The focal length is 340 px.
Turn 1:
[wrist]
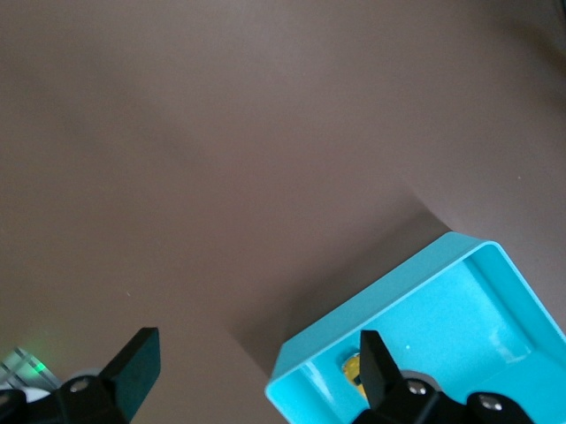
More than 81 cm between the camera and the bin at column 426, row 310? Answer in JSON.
{"result": false}
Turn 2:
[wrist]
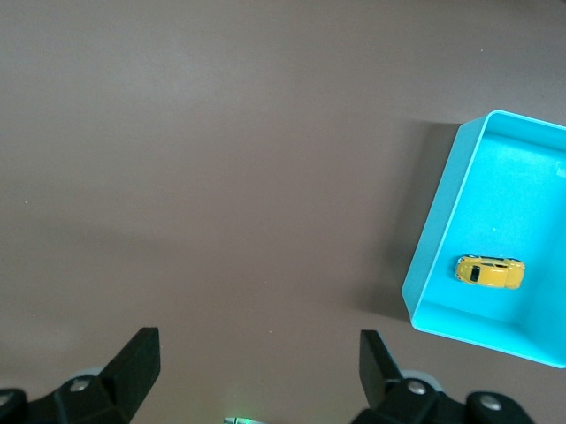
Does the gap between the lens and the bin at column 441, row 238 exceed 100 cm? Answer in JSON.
{"result": false}
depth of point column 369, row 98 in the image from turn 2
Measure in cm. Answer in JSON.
{"result_cm": 53.8}
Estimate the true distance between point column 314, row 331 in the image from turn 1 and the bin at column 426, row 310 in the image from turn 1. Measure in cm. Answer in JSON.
{"result_cm": 16.7}
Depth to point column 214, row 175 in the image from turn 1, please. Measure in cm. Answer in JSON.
{"result_cm": 47.6}
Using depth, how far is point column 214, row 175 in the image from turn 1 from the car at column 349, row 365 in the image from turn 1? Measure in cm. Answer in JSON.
{"result_cm": 33.0}
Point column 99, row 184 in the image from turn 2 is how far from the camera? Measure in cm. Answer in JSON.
{"result_cm": 59.6}
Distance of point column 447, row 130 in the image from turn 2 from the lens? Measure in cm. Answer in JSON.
{"result_cm": 54.0}
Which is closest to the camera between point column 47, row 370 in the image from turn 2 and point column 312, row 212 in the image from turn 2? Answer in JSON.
{"result": "point column 312, row 212 in the image from turn 2"}
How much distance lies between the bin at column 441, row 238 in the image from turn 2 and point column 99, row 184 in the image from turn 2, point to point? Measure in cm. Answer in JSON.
{"result_cm": 55.8}
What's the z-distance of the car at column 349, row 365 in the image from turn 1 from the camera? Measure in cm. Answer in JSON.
{"result_cm": 48.7}
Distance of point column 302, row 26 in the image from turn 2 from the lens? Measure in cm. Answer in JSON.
{"result_cm": 52.6}
